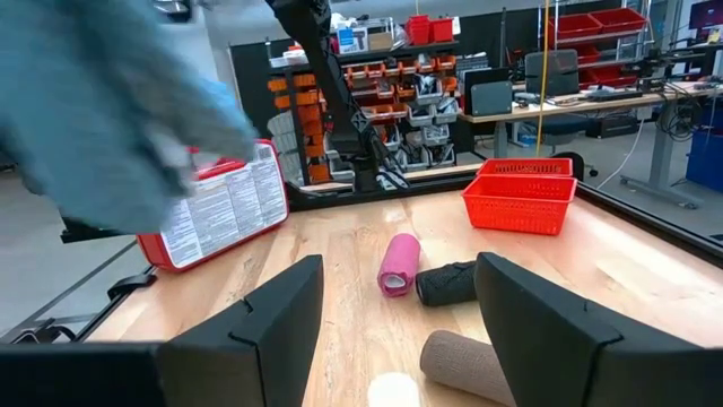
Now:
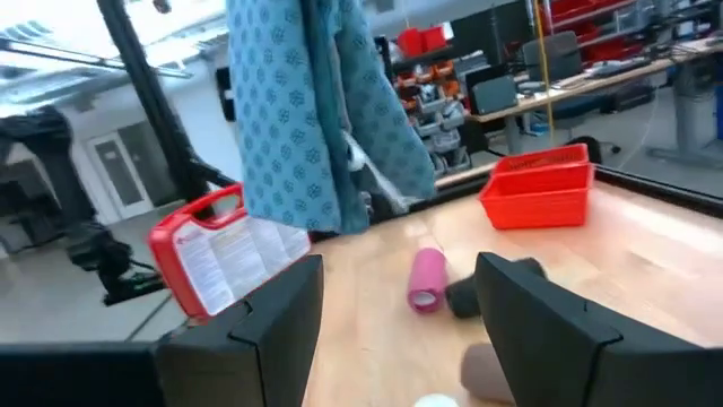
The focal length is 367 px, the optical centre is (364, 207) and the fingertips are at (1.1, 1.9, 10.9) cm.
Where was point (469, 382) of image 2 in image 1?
[428, 367]
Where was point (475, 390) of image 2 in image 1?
[432, 375]
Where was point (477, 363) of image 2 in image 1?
[440, 349]
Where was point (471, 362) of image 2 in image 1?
[434, 347]
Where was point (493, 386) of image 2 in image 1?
[454, 373]
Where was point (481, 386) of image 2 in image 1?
[441, 372]
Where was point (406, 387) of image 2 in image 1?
[365, 363]
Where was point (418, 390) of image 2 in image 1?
[378, 368]
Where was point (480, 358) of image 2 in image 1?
[444, 345]
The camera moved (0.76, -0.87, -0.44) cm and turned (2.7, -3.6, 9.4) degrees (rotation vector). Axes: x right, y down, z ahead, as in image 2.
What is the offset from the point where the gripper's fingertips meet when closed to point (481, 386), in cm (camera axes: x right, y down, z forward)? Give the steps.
In image 1: (441, 372)
Lens distortion: small, but the parallax is too slight for a reliable depth
Depth ~ 28.6 cm
Right of the camera ~ 9.3 cm
Down from the camera ~ 14.0 cm
From the fingertips = (right, down, depth) - fingertips = (9.3, 14.0, 28.6) - (1.1, 1.9, 10.9) = (8.2, 12.1, 17.7) cm
Would the fingertips close on that exact spot? no
